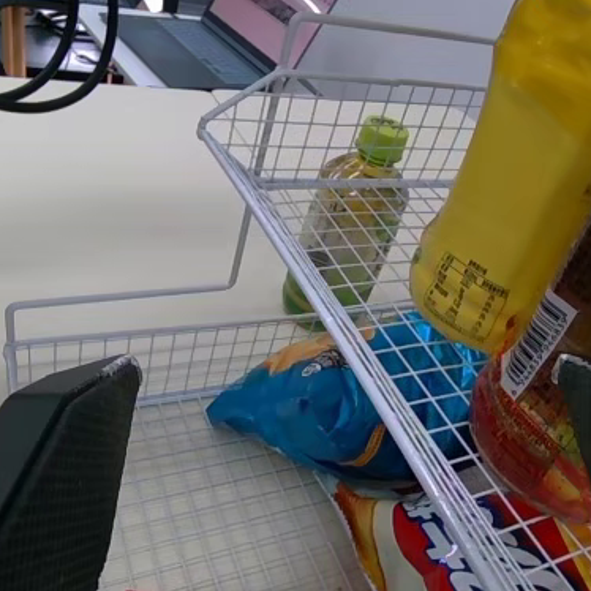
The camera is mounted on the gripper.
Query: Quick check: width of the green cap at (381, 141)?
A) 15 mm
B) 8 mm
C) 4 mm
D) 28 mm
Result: D)
